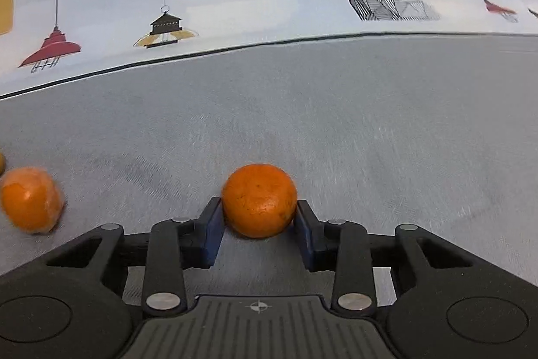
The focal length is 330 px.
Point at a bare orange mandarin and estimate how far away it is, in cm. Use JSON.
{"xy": [259, 201], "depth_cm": 12.7}
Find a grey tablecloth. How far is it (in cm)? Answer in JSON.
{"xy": [393, 144], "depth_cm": 19.3}
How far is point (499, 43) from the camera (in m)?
0.305
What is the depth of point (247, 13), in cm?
32.5
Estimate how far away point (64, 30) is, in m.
0.309
